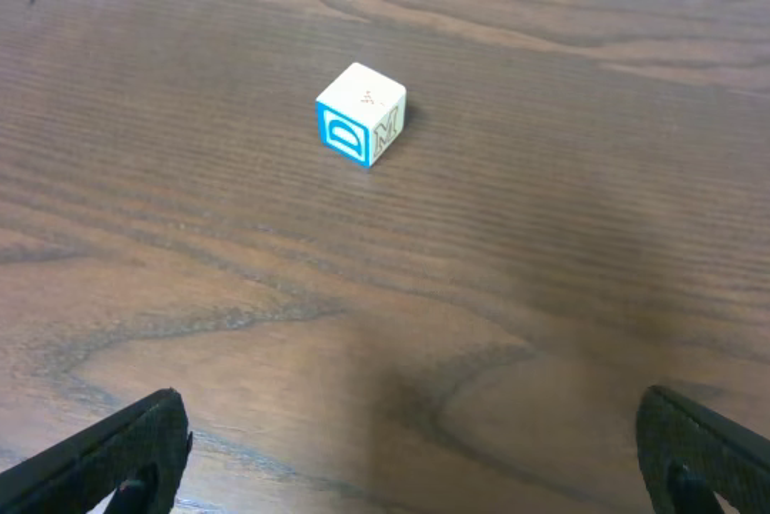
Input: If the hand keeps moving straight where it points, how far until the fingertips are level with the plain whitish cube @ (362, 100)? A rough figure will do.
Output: Along where the gripper points, the separation between its tips and the plain whitish cube @ (362, 100) is 15 cm.
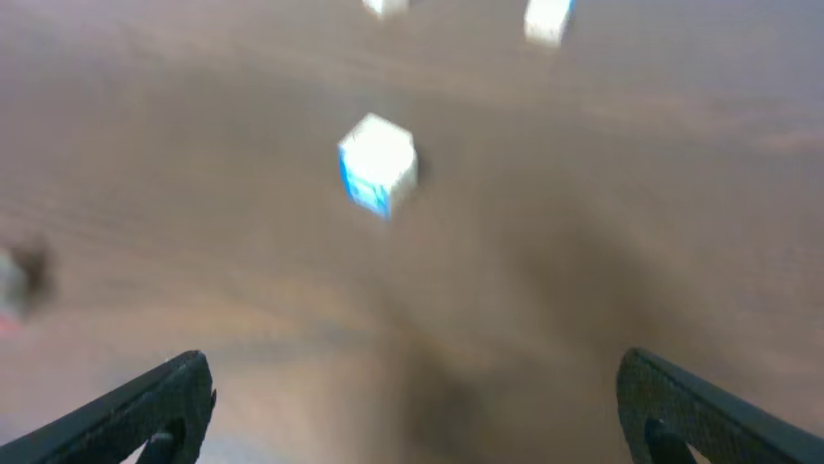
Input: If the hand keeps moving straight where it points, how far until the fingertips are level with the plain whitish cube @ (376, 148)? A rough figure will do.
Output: Along where the gripper points, the separation between its tips and the plain whitish cube @ (376, 148) is 15 cm.
